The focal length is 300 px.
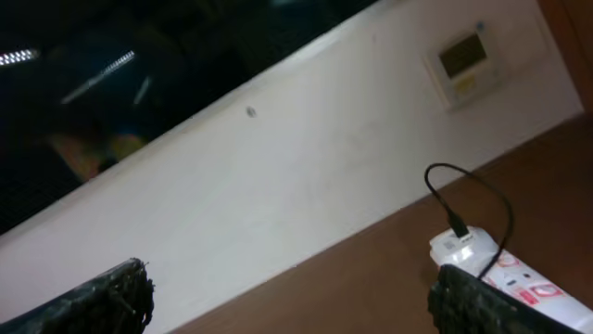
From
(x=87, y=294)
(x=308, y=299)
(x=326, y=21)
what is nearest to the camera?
(x=87, y=294)

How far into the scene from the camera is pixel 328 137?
0.61m

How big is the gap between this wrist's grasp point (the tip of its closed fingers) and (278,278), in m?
0.60

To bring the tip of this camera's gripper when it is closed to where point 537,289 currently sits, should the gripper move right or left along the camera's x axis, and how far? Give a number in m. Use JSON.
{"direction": "right", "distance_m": 0.241}

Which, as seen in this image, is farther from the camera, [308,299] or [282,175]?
[282,175]

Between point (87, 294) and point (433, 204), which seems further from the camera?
point (433, 204)

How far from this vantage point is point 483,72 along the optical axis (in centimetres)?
57.2

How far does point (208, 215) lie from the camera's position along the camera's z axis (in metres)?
0.64

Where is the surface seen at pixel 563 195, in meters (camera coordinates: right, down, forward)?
(0.386, 0.041, 0.426)

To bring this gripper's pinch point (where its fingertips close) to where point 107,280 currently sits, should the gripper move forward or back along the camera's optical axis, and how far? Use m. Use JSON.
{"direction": "back", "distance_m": 0.019}

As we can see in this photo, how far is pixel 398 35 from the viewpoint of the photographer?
0.57m

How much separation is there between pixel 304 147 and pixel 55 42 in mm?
571

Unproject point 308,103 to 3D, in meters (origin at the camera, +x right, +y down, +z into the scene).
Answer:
(0.028, -0.124, 0.595)

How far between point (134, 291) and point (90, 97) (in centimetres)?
71.0

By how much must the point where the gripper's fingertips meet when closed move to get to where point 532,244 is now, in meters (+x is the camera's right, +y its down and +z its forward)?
(0.304, 0.065, 0.284)

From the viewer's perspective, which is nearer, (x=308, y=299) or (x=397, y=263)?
(x=397, y=263)

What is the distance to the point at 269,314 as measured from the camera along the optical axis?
54.5 centimetres

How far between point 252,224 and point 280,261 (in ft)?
0.34

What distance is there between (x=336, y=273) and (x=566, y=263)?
326 mm

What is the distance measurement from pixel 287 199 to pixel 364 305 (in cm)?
26.4

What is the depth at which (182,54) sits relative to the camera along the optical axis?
0.62 m

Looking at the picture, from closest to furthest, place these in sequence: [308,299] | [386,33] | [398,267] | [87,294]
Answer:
[87,294]
[398,267]
[308,299]
[386,33]

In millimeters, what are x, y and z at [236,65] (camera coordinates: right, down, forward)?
(-119, -210, 626)

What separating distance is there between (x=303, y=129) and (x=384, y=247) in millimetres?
271

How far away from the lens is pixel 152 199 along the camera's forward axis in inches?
25.04

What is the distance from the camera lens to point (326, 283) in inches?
21.31

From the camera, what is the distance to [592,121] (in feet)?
1.83
